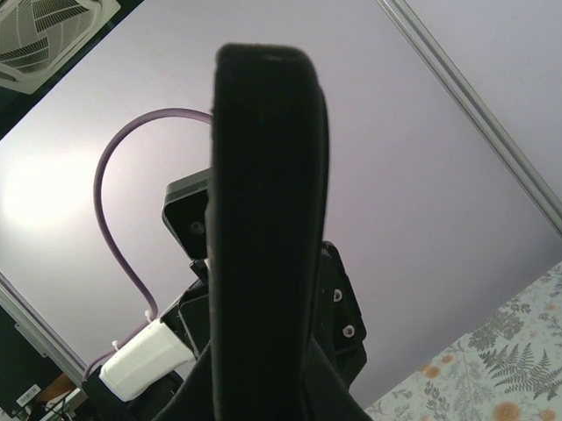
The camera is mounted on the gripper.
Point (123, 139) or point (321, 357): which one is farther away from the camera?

point (123, 139)

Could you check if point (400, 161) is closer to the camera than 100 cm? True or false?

true

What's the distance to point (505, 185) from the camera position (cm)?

81.7

